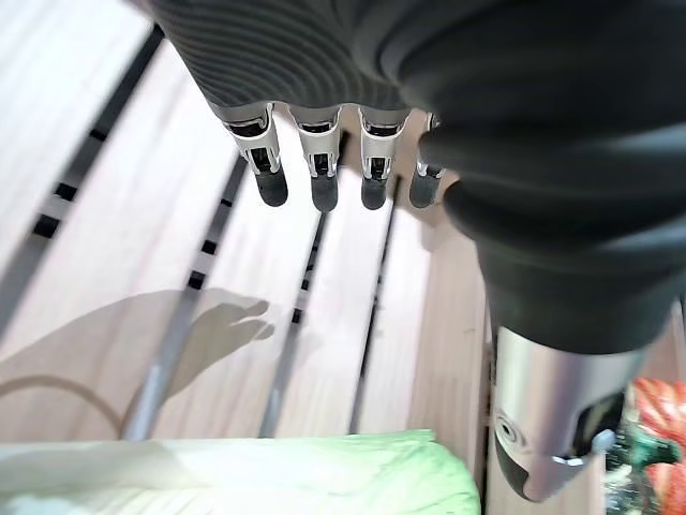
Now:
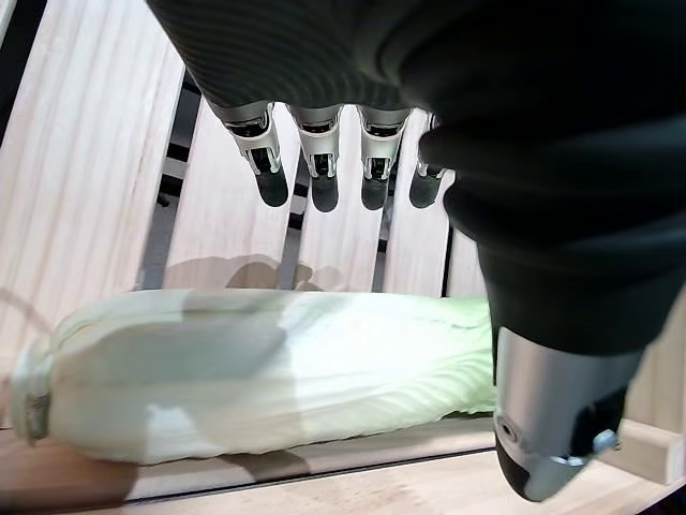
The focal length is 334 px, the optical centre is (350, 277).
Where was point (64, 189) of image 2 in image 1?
out of view
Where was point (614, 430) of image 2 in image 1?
on the gripper
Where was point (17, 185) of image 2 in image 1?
out of view
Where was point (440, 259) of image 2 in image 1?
[351, 376]
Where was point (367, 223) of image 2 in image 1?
[270, 336]
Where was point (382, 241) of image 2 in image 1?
[286, 356]
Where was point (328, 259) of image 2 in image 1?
[216, 375]
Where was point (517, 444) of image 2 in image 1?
on the gripper
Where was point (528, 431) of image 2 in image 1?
on the gripper
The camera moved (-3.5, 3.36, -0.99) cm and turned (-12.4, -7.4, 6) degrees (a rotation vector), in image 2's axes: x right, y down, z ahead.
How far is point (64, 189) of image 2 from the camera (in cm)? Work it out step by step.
Match in image 1: out of view, so can't triangulate
Depth by eye ≈ 16.5 cm
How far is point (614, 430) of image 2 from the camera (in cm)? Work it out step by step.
Match in image 1: it moves with the camera, so can't triangulate
Depth by eye ≈ 6.9 cm
